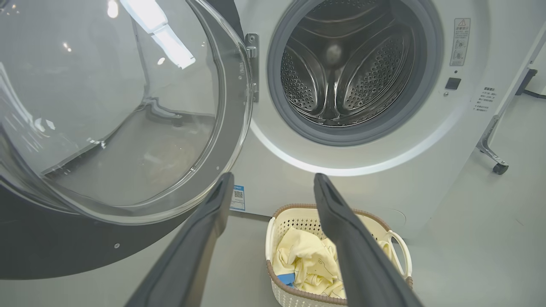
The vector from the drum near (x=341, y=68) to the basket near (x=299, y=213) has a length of 36.6 cm.
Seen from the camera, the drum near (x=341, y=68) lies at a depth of 44.5 cm.
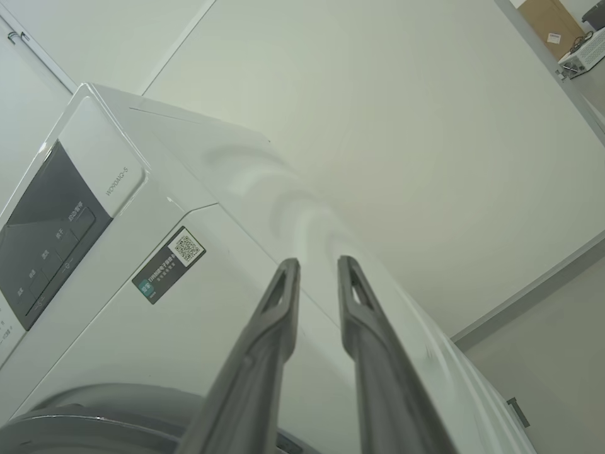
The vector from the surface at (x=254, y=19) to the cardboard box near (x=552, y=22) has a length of 297.4 cm.
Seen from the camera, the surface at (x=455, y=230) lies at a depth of 81.2 cm.
